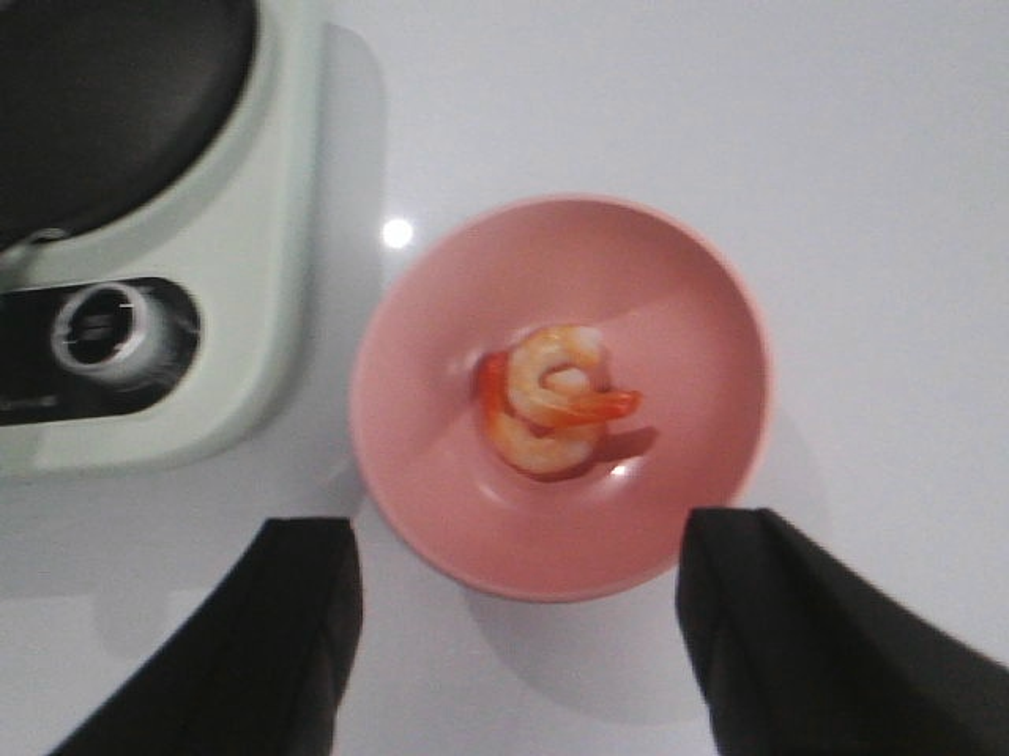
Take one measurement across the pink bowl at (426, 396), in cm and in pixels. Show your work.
Physical span ≈ 13.5 cm
Edges: (418, 552), (700, 242)
Span in pixels = √((700 - 418)² + (552 - 242)²) = 419 px
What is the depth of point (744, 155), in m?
0.330
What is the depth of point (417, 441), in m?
0.272
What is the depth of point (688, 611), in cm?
10.6
